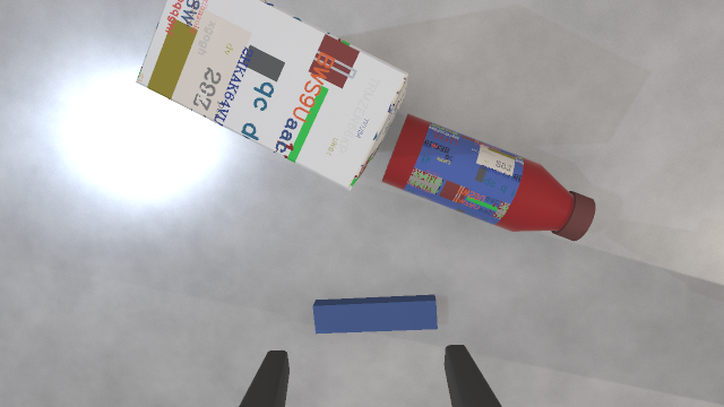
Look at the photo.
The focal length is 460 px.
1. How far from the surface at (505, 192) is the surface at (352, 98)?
16 centimetres
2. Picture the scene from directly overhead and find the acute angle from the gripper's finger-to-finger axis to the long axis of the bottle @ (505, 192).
22 degrees
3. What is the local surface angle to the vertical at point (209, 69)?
90 degrees
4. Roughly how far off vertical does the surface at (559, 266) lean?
90 degrees
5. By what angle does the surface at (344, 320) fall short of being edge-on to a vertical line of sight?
90 degrees
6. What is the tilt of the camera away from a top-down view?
12 degrees
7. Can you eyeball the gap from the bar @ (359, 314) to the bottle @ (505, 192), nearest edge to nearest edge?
7 centimetres
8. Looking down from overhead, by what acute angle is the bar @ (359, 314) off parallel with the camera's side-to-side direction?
5 degrees
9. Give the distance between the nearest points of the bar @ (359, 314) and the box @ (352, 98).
11 centimetres
